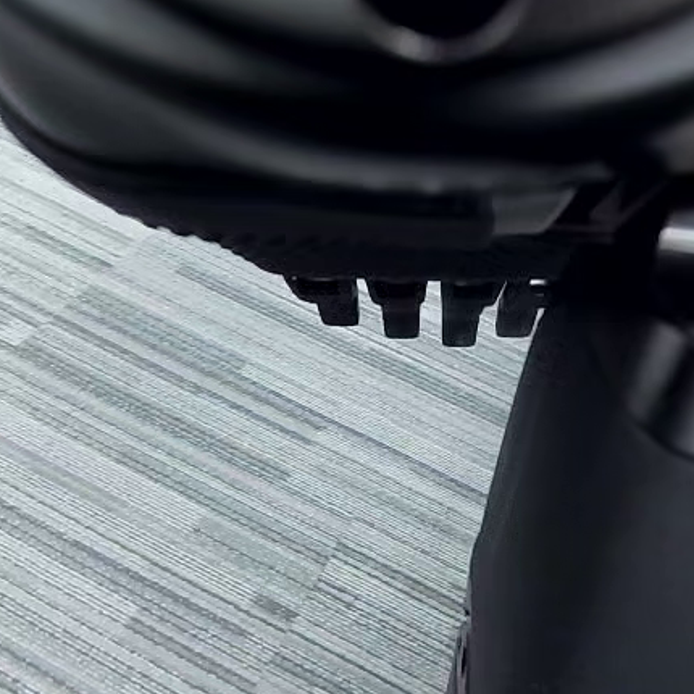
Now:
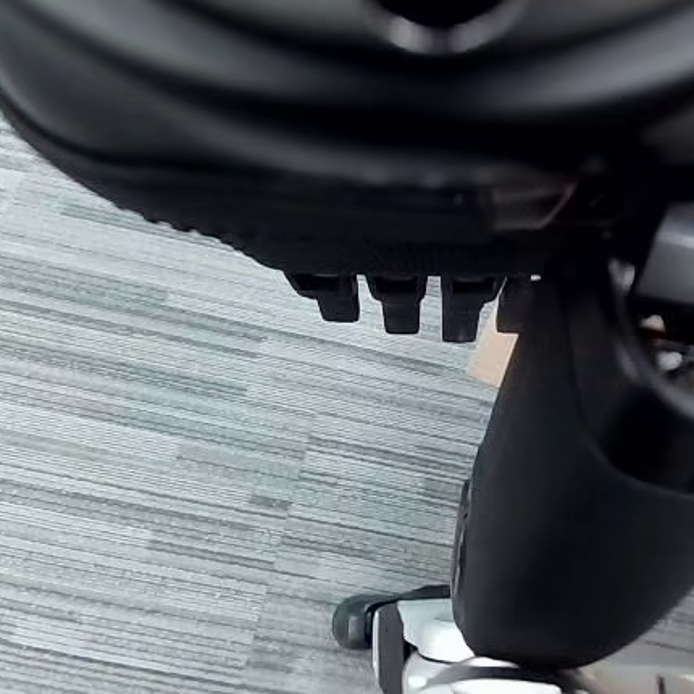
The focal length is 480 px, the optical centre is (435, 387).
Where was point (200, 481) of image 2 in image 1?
[209, 563]
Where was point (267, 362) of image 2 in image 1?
[318, 452]
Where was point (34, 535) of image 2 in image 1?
[16, 576]
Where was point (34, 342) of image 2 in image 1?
[102, 378]
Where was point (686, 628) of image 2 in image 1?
out of view
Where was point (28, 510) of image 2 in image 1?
[21, 547]
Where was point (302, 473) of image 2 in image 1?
[319, 582]
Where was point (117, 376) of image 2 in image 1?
[166, 430]
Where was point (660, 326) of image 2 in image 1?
moved
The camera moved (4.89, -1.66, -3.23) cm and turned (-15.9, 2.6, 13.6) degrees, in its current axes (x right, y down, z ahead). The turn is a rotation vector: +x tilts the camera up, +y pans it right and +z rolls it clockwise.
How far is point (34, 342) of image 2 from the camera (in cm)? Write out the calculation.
In image 1: (102, 378)
Lens distortion: small
Corrected for the turn = (102, 378) rotated by (15.9, -2.6, -13.6) degrees = (53, 327)
Shift in x = 53 − 34 = 19 px
Pixels from centre = 53 − 435 = -382 px
Depth = (focal length × move right − pixels from centre × move ahead) ÷ shift = (480 × 4.89 − (-382) × (-3.23)) ÷ 19 = (2347.2 − 1233.86) ÷ 19 = 1113.34 ÷ 19 = 58.6 cm
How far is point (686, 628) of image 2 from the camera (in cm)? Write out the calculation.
In image 1: out of view, so can't triangulate
Depth ≈ 59.0 cm
